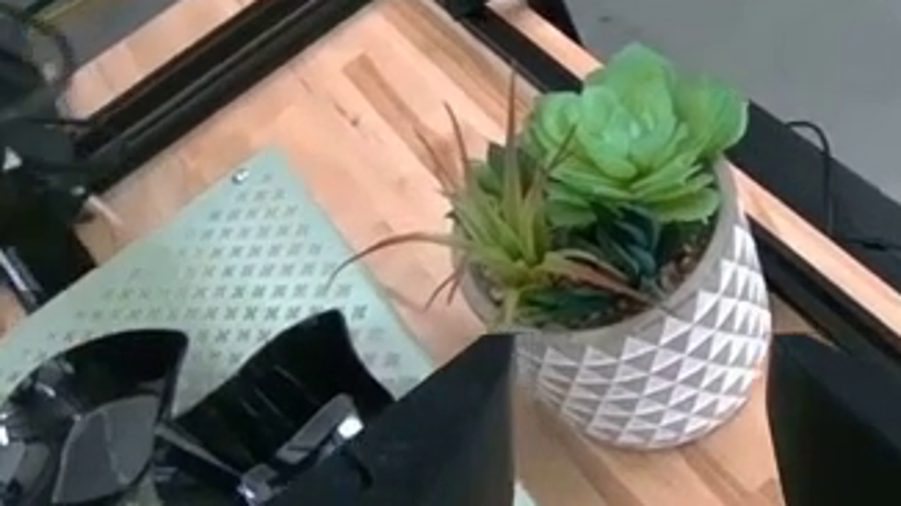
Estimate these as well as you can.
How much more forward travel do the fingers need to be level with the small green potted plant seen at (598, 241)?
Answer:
9.2 in
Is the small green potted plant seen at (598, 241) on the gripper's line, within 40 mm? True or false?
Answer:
false
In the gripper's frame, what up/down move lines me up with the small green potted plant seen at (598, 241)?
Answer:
down: 3.2 in
